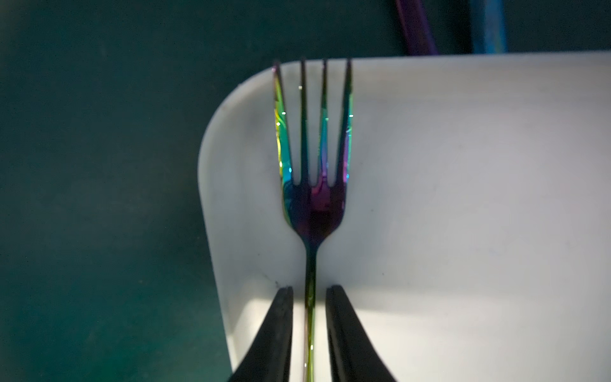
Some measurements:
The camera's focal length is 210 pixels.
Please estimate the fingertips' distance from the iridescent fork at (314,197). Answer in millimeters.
48 mm
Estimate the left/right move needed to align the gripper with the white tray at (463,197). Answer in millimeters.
59 mm to the right
